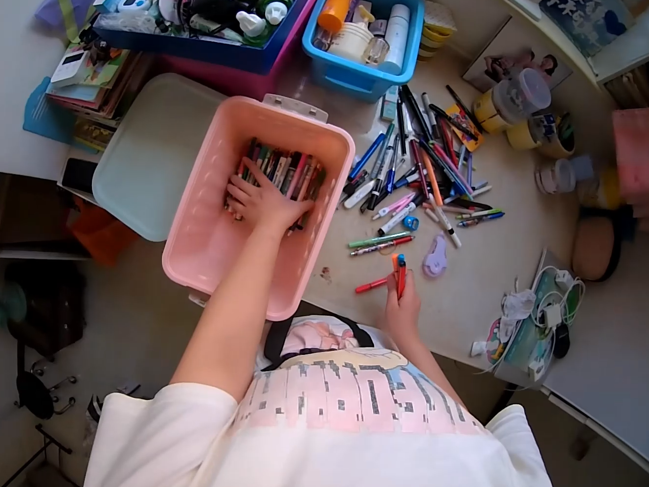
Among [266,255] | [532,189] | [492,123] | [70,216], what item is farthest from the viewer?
[70,216]

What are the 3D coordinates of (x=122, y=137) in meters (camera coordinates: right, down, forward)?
(-0.402, -0.223, 0.484)

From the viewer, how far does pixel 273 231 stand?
0.450m

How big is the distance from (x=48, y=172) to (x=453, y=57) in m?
1.056

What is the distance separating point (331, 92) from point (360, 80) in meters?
0.119

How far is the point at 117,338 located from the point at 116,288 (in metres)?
0.285

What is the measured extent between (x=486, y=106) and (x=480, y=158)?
12.9 cm

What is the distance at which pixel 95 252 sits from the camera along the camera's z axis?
999 mm

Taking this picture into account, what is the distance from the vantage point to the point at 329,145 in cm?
48.2

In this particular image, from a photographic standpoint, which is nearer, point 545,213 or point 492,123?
point 492,123

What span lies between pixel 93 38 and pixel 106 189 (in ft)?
1.090

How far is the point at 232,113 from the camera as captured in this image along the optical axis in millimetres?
433

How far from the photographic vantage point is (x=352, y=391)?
24.7 centimetres

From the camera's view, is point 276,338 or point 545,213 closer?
point 276,338

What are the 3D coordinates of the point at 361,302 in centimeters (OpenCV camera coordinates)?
(8.0, 12.4, 63.3)

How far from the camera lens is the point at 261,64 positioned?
0.340 m

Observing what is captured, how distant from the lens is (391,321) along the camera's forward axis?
19.96 inches

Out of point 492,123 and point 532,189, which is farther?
point 532,189

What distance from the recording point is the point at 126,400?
21.3 centimetres

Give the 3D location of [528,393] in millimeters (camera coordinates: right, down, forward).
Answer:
(1183, 804, 1238)

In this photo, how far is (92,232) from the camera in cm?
96.2

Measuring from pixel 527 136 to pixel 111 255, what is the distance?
1513mm

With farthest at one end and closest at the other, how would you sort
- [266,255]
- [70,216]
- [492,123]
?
1. [70,216]
2. [492,123]
3. [266,255]
